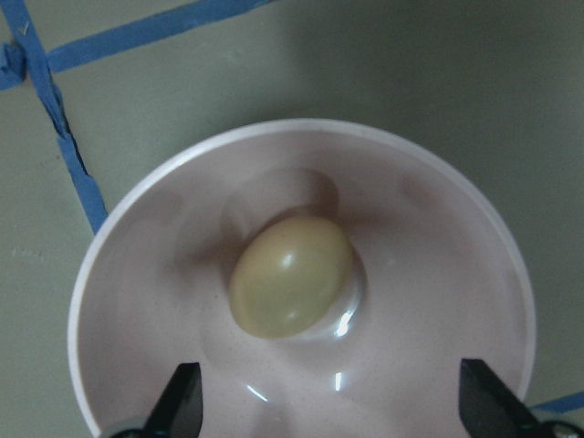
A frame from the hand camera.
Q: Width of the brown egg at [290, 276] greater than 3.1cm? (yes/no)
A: Yes.
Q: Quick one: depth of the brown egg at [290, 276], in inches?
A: 6.4in.
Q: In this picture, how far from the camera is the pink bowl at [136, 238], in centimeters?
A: 14.3cm.
